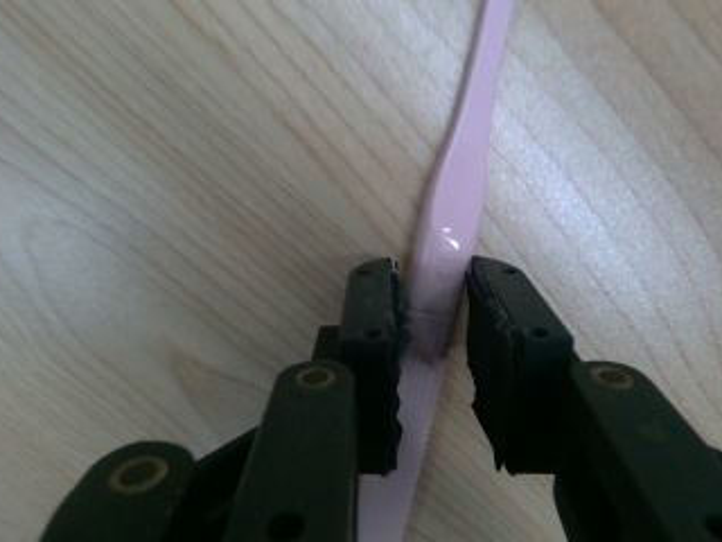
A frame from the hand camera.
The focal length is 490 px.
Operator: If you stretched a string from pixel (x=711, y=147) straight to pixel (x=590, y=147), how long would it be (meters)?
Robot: 0.028 m or so.
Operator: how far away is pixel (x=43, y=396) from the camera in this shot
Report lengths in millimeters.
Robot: Close to 121 mm.
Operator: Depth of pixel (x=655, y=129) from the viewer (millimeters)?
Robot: About 104 mm.
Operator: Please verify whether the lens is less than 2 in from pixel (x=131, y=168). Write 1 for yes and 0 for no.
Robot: 0
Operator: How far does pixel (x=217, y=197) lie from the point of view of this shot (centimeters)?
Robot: Roughly 11.1 cm.
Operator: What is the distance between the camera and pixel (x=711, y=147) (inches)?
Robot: About 4.1 in from the camera.
